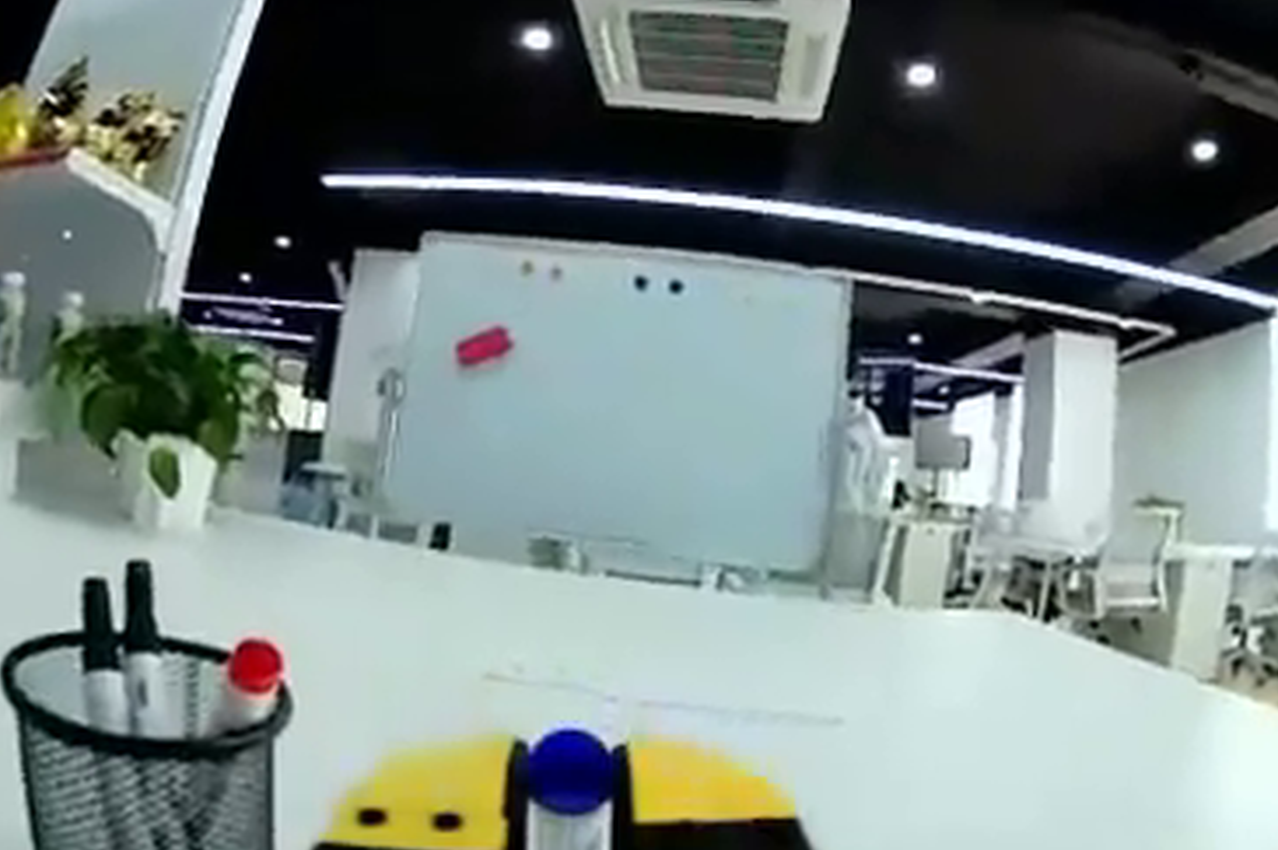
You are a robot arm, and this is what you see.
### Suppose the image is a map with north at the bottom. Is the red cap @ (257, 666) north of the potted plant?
Yes

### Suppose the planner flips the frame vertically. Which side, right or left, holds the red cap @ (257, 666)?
Left

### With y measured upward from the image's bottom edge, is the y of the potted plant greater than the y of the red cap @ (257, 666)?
Yes

